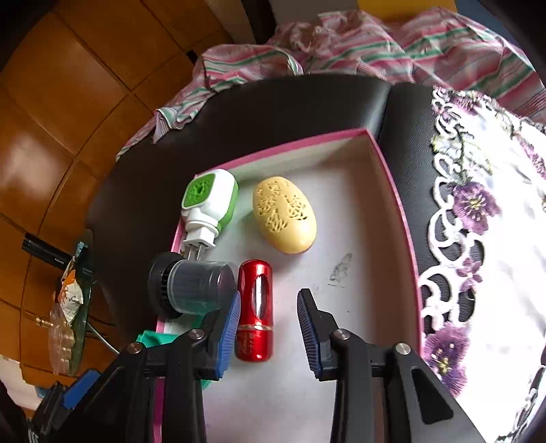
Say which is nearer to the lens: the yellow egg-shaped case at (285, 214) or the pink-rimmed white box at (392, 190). the pink-rimmed white box
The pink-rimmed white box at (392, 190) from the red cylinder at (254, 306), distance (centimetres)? 12.0 cm
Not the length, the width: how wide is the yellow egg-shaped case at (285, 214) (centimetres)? 4.3 cm
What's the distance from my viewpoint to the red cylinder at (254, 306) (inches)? 5.2 in
